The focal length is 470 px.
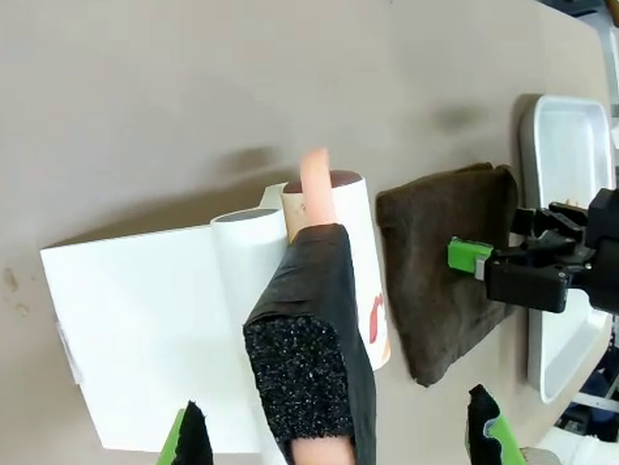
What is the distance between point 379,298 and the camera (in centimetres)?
24.2

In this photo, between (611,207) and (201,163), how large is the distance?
275 millimetres

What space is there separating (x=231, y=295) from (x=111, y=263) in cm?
5.6

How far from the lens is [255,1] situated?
0.25 metres

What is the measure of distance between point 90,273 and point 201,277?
51 millimetres

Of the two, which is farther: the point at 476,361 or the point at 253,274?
the point at 476,361

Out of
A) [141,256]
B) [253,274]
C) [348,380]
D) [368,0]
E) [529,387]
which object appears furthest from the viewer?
[529,387]

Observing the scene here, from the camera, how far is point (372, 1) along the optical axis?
310mm

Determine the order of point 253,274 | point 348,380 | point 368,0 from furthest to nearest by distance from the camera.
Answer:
1. point 368,0
2. point 253,274
3. point 348,380

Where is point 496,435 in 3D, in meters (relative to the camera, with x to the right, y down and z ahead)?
(0.045, 0.048, 0.100)

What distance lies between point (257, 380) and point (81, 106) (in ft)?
0.52

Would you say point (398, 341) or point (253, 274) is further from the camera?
point (398, 341)

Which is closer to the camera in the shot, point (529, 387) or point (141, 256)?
point (141, 256)

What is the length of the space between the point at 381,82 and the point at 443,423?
0.976 ft

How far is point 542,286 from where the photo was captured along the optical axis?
0.30 meters

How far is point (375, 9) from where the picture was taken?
1.022 ft

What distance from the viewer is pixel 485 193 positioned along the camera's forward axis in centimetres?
37.9

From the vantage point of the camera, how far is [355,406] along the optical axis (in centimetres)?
10.4

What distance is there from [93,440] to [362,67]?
276 millimetres

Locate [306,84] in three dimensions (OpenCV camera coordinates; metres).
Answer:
(-0.002, -0.089, 0.276)

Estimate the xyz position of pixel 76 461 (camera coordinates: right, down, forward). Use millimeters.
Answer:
(-114, 112, 195)

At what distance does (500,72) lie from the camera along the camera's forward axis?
1.420 feet

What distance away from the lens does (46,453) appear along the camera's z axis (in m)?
0.18
